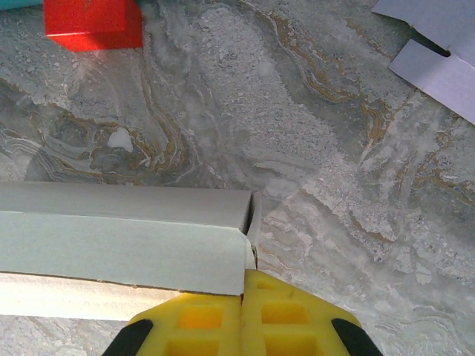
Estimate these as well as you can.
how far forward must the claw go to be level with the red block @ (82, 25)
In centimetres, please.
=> 15.9 cm.
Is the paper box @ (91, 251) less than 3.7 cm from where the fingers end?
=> No.
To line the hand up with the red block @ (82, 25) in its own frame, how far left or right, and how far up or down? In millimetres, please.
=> 110 mm to the left, 83 mm up.
